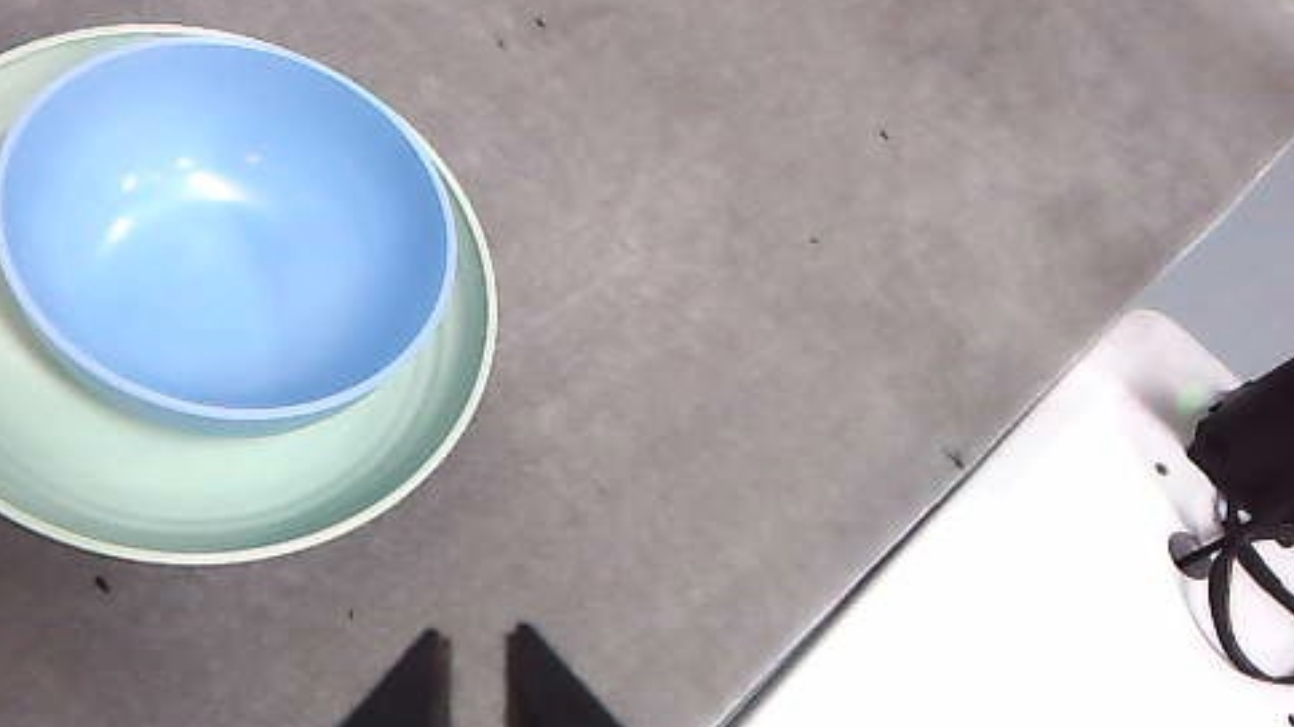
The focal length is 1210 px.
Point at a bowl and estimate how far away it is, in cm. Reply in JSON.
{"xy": [223, 223], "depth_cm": 42.1}
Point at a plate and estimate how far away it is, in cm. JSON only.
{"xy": [9, 426], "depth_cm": 36.6}
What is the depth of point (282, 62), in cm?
40.4
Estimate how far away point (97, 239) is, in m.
0.393
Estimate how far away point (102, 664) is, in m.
0.349
